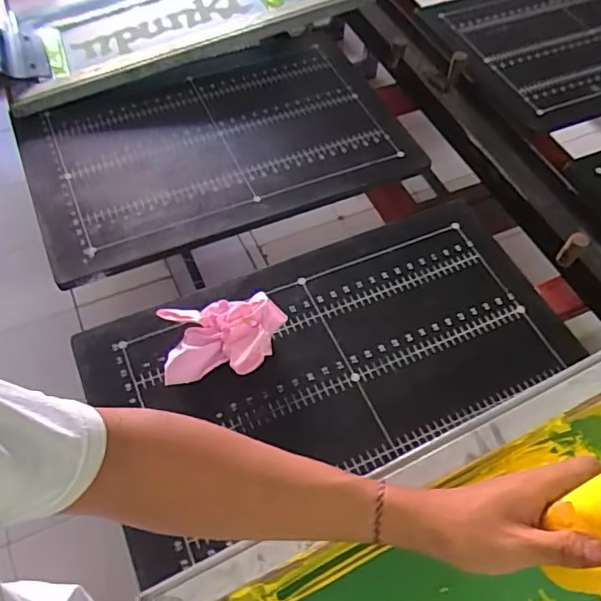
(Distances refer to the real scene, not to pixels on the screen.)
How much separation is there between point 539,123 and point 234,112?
0.52 meters

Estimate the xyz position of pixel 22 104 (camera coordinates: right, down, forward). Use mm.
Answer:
(-473, -332, 959)

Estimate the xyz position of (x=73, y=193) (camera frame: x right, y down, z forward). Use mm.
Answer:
(-344, -161, 851)

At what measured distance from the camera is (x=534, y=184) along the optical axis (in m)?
0.87

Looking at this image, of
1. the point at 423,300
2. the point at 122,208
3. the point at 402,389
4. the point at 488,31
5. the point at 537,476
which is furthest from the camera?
the point at 488,31

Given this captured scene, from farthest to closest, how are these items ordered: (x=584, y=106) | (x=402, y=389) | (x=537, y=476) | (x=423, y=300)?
1. (x=584, y=106)
2. (x=423, y=300)
3. (x=402, y=389)
4. (x=537, y=476)

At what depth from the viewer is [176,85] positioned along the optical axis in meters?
0.99

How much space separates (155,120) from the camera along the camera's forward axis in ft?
3.21

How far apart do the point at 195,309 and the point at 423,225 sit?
34.7 cm

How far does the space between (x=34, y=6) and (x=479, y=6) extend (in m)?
0.88

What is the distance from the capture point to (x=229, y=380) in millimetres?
683

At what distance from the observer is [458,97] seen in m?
0.96

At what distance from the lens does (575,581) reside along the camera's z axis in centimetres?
36.7

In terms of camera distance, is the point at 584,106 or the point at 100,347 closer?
the point at 100,347

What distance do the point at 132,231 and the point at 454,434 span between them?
53.8cm

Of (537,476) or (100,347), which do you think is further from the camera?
(100,347)

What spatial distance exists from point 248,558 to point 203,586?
0.147 feet

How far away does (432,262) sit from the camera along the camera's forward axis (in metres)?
0.79

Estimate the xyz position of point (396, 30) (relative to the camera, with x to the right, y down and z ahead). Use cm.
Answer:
(18.5, -51.8, 109.2)

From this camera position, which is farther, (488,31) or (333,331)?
(488,31)

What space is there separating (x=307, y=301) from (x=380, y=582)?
364 mm

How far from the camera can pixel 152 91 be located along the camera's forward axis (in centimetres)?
98.9

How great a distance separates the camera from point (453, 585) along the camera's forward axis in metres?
0.49
